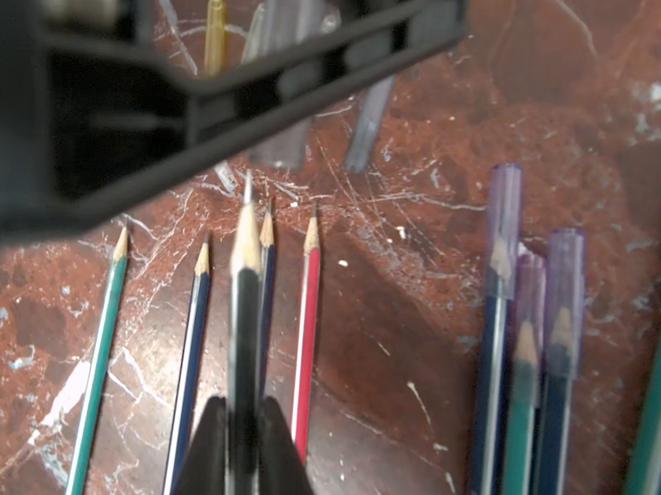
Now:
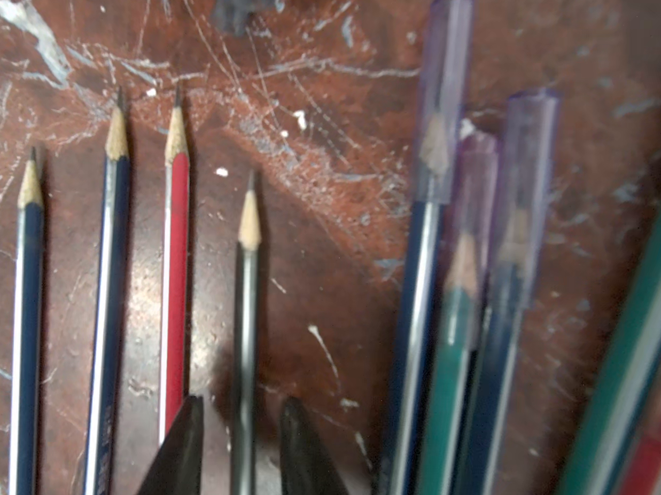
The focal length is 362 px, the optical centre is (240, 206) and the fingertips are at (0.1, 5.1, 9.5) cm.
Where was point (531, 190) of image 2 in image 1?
[571, 296]
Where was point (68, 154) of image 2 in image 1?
[230, 240]
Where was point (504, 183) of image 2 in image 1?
[551, 289]
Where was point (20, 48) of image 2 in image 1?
[202, 167]
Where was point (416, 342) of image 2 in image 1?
[493, 401]
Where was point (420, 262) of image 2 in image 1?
[494, 341]
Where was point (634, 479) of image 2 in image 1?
out of view
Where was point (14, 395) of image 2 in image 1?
[174, 421]
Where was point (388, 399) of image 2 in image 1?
[472, 445]
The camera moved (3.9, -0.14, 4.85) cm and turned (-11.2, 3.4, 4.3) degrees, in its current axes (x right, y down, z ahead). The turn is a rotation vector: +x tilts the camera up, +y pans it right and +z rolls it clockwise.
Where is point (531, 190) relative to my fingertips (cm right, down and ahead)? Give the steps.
In image 1: (571, 296)
Lens distortion: small
With the camera's turn undone = (571, 296) rotated by (11.2, -3.4, -4.3) degrees = (530, 199)
Parallax in y = 199 - 190 = 9 px, too small to triangulate
Depth ~ 8.3 cm
Right of the camera = (x - centre x) * depth / focal length = (531 - 240) * 8.3 / 362 = 6.7 cm
Down from the camera = (y - centre y) * depth / focal length = (190 - 206) * 8.3 / 362 = -0.4 cm
Offset = (right, down, depth) - fingertips = (6.7, -0.4, 8.3) - (0.1, 5.1, 9.5) = (6.6, -5.5, -1.2) cm
Between the fingers? no
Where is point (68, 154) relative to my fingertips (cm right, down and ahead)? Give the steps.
In image 1: (230, 240)
Lens distortion: small
With the camera's turn undone = (230, 240) rotated by (11.2, -3.4, -4.3) degrees = (208, 171)
Parallax in x = 208 - 68 = 140 px
Pixels from centre = 208 - 240 = -32 px
Depth = (focal length * move right - pixels from centre * move ahead) / parallax = (362 * 3.9 - (-32) * 4.85) / 140 = (1411.8 - (-155.2)) / 140 = 1567 / 140 = 11.2 cm
Right of the camera = (x - centre x) * depth / focal length = (68 - 240) * 11.2 / 362 = -5.3 cm
Down from the camera = (y - centre y) * depth / focal length = (154 - 206) * 11.2 / 362 = -1.6 cm
Offset = (right, down, depth) - fingertips = (-5.3, -1.6, 11.2) - (0.1, 5.1, 9.5) = (-5.4, -6.7, 1.7) cm
Between the fingers? no
